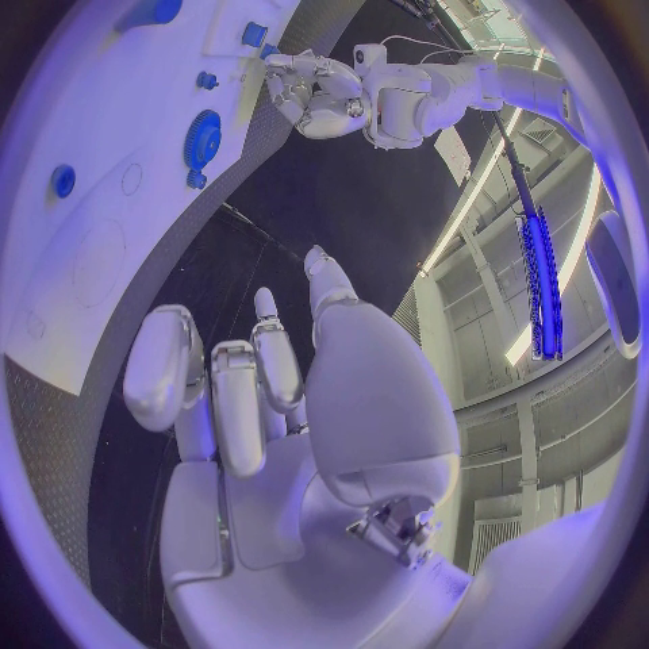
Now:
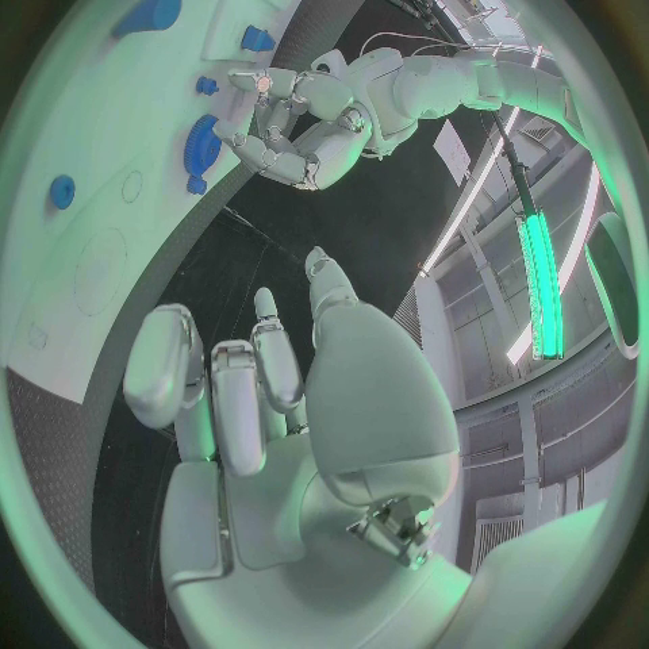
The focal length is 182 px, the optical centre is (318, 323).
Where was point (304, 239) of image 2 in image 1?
[304, 238]
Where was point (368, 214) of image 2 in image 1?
[368, 213]
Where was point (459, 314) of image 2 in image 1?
[458, 314]
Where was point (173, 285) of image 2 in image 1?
[172, 281]
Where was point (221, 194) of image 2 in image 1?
[220, 189]
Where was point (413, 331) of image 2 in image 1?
[412, 331]
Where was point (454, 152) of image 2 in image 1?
[455, 152]
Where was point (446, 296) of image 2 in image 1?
[446, 297]
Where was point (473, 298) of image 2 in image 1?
[473, 298]
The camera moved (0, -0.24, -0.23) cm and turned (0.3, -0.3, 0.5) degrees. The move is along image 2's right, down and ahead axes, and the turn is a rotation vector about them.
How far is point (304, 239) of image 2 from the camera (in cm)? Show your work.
In image 1: (304, 238)
Lens distortion: too large to triangulate
Depth by eye ≈ 102.1 cm
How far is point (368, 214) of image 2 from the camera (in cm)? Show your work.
In image 1: (368, 213)
Lens distortion: too large to triangulate
Depth by eye ≈ 94.5 cm
